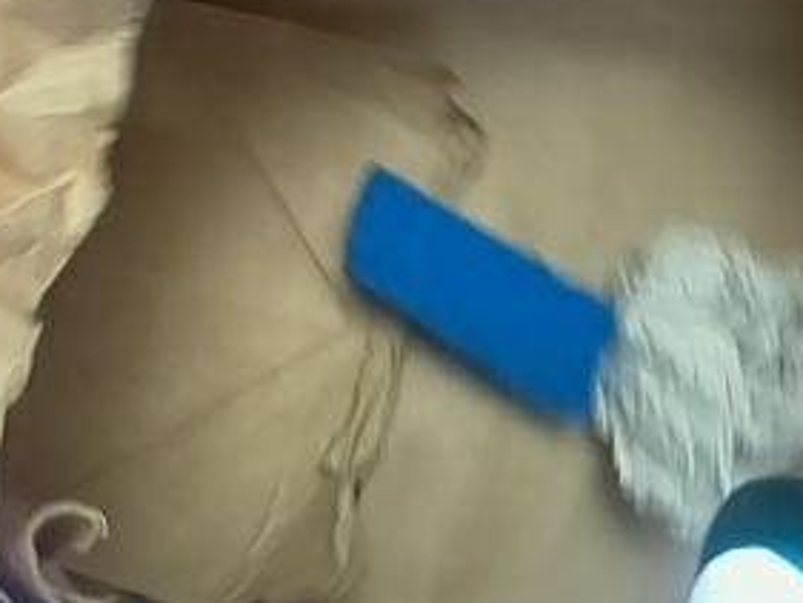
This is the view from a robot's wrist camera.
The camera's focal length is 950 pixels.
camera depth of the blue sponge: 0.22 m.
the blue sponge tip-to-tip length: 0.07 m.
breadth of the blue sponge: 0.03 m.
